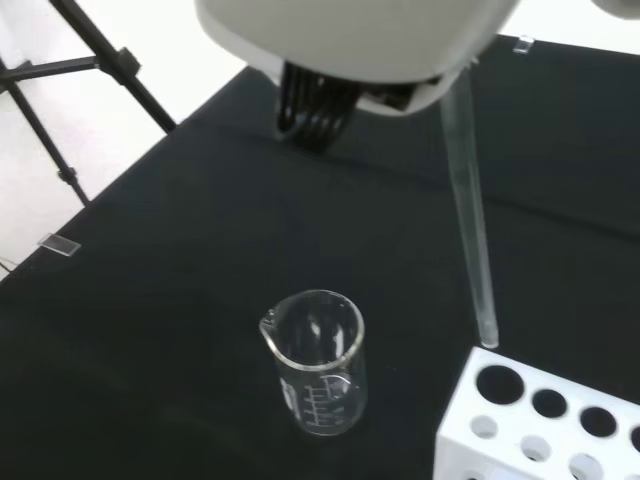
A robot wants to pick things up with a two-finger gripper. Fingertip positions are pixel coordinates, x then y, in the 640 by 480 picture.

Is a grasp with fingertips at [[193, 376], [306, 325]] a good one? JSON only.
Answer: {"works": false, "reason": "finger_hits_object"}

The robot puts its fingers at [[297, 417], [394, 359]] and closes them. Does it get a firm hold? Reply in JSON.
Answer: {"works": false, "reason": "slips"}

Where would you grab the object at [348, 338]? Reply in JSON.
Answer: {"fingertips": [[254, 361], [376, 340]]}

